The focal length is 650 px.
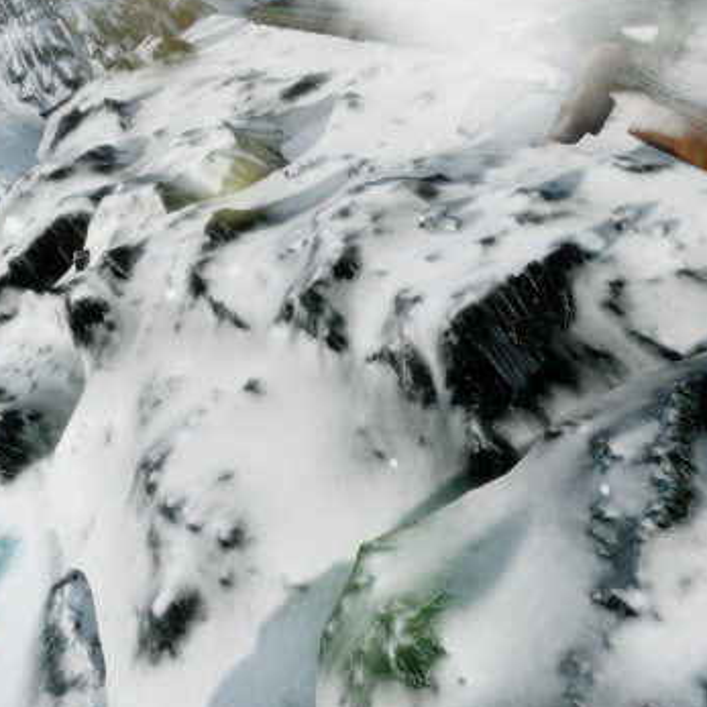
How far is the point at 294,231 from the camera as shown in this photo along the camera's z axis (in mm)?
4670

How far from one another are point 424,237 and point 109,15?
1112cm

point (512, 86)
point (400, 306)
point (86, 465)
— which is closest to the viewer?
point (400, 306)

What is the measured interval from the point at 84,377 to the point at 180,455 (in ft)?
6.23

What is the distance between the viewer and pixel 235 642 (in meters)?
3.40

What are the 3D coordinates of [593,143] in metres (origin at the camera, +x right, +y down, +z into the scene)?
(1.63, -1.48, 4.64)

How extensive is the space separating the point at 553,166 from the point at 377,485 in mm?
2469

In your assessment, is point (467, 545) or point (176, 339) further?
point (176, 339)

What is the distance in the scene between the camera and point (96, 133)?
8583 mm

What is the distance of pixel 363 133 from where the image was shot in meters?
6.25

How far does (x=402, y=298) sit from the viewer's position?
3564 millimetres

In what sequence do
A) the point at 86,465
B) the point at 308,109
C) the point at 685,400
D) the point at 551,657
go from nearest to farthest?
the point at 551,657
the point at 685,400
the point at 86,465
the point at 308,109

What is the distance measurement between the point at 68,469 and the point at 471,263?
3408 mm

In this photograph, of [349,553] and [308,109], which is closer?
[349,553]

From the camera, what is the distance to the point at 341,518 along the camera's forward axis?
3.55 m

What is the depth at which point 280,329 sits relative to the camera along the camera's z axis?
420 cm

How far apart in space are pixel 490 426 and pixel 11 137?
10851mm

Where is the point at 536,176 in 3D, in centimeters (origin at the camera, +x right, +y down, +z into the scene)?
(118, -119, 438)

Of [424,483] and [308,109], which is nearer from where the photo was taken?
[424,483]

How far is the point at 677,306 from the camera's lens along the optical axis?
355 cm

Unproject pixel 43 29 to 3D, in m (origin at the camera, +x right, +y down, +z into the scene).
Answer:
(-5.93, -6.20, 11.18)

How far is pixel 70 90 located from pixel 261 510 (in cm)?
1065

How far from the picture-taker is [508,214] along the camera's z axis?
12.9 feet
